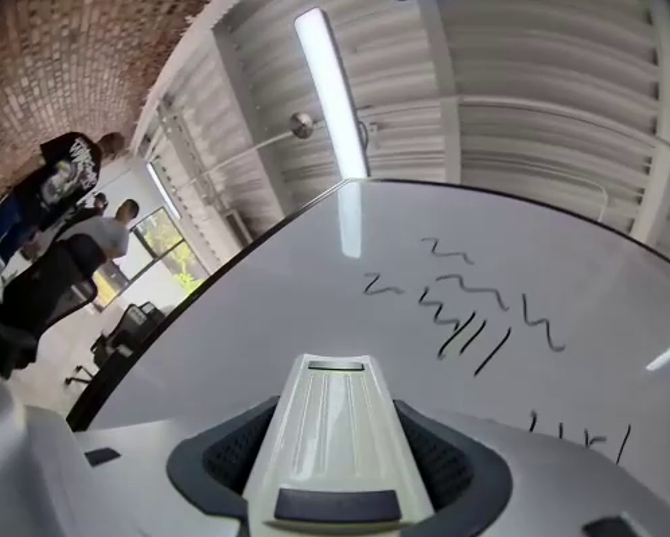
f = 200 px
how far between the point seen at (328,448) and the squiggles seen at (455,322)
13 cm
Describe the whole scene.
A tilted wide-angle view shows a whiteboard marked with black wavy lines and short strokes, with a pale ridged gripper part and dark side pieces in front of it. At the left, people stand or sit near black office chairs and a window, with a brick wall behind. Above is a white ribbed ceiling with a long bright light.
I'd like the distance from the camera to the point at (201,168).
252 cm
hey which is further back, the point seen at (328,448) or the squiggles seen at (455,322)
The squiggles
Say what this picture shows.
A pale gripper is in front of a whiteboard with black marker squiggles and strokes on it, in a room with people and office chairs at the left.
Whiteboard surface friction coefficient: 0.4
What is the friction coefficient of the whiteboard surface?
The whiteboard surface has a friction coefficient of 0.4.
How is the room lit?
Bright overhead lights and daylight
